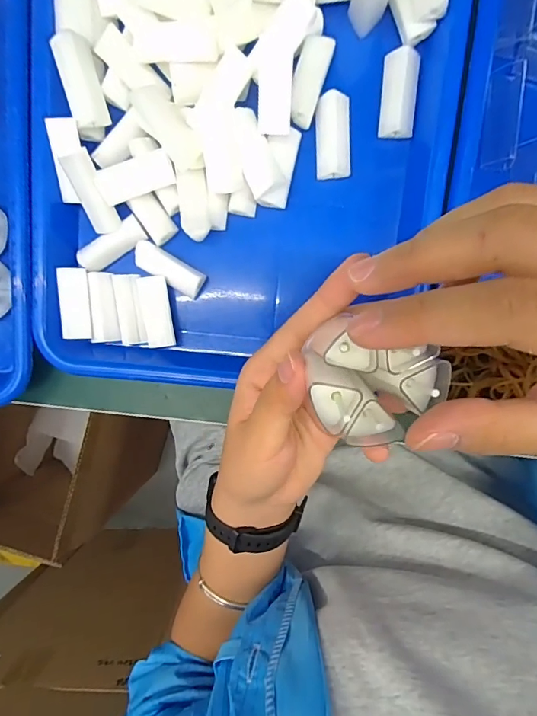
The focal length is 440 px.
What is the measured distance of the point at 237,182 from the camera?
0.294m

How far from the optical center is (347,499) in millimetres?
364

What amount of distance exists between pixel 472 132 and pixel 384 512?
0.899 feet

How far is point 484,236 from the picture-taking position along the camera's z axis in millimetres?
128

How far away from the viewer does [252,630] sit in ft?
0.803

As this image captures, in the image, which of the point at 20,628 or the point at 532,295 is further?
the point at 20,628

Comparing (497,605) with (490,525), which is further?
(490,525)

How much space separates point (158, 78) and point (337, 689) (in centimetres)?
35.6

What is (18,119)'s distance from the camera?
0.286 metres

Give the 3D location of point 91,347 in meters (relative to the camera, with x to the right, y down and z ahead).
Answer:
(-0.122, -0.005, 0.308)

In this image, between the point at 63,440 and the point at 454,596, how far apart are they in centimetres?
83.9

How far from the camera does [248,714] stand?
194mm

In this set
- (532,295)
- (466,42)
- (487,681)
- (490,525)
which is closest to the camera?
(532,295)

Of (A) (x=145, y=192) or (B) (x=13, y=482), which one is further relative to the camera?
(B) (x=13, y=482)

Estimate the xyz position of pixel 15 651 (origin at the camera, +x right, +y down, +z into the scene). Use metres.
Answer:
(-0.376, 0.437, 0.609)

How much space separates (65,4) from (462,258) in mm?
287

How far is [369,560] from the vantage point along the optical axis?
13.05 inches

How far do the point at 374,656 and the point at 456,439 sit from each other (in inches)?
5.61

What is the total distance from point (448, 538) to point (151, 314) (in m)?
0.254

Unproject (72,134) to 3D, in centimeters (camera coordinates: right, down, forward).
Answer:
(-11.7, -13.1, 28.3)

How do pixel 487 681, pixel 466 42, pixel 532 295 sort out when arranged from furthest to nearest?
1. pixel 466 42
2. pixel 487 681
3. pixel 532 295

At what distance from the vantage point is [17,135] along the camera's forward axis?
0.287 meters

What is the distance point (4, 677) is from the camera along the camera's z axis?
56.9 cm
